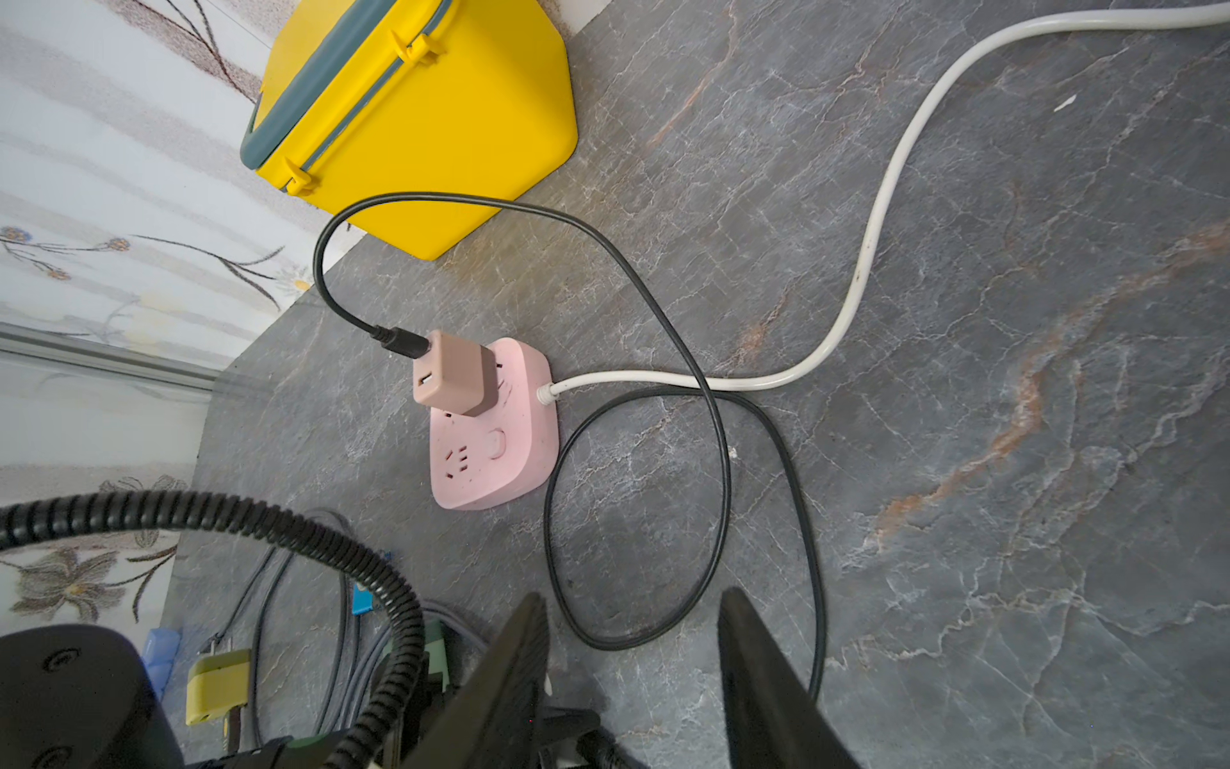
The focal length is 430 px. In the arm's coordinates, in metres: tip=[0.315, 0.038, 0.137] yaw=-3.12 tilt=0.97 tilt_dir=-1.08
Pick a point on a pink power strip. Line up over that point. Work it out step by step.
Pink power strip: at (493, 452)
Spot straight below the gripper: (783, 586)
Gap right in the picture: about -0.159 m
Gap up in the picture: about 0.065 m
Picture right, in the arm's axes = (cos(yaw), sin(yaw)) = (cos(-3.12), sin(-3.12)) = (-1.000, -0.022)
Picture up, in the arm's axes = (-sin(yaw), cos(yaw)) = (0.022, -1.000)
Move = gap right * picture right + gap up * picture up = -0.159 * (-1.000, -0.022) + 0.065 * (0.022, -1.000) = (0.160, -0.062) m
Target = tip + move = (0.315, 0.038) + (0.160, -0.062) = (0.475, -0.024) m
Length of the move = sqrt(0.160^2 + (-0.062)^2) = 0.172 m
Lined up before moving (within 0.02 m)? 0.172 >= 0.02, so no
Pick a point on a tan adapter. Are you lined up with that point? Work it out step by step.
Tan adapter: at (455, 372)
Spot straight below the gripper: (783, 586)
Gap right in the picture: about -0.163 m
Gap up in the picture: about 0.106 m
Picture right, in the arm's axes = (cos(yaw), sin(yaw)) = (cos(-3.12), sin(-3.12)) = (-1.000, -0.022)
Picture up, in the arm's axes = (-sin(yaw), cos(yaw)) = (0.022, -1.000)
Move = gap right * picture right + gap up * picture up = -0.163 * (-1.000, -0.022) + 0.106 * (0.022, -1.000) = (0.165, -0.102) m
Target = tip + move = (0.315, 0.038) + (0.165, -0.102) = (0.480, -0.064) m
Length of the move = sqrt(0.165^2 + (-0.102)^2) = 0.194 m
Lined up (within 0.02 m)? 0.194 >= 0.02, so no
